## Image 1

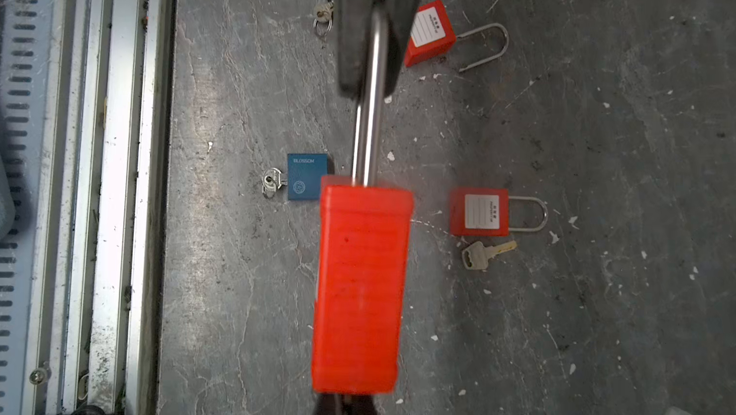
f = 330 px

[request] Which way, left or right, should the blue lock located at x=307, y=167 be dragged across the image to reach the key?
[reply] right
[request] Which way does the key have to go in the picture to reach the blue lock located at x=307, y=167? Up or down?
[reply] up
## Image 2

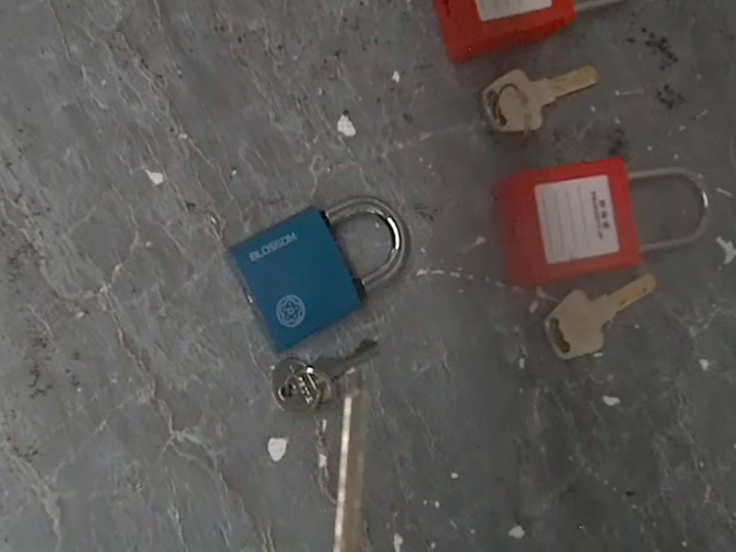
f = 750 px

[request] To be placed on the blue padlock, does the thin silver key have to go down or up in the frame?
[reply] up
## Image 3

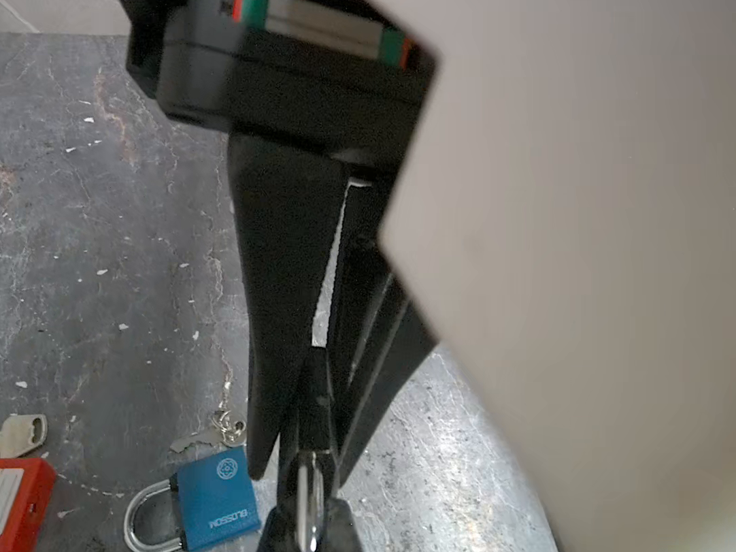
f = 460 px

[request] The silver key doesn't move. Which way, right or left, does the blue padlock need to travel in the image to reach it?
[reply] left
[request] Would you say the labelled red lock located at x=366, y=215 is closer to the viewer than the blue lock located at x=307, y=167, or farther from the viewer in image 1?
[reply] closer
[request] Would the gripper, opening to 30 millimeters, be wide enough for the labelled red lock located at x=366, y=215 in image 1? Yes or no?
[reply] Yes.
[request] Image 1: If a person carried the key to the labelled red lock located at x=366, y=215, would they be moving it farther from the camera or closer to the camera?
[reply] closer
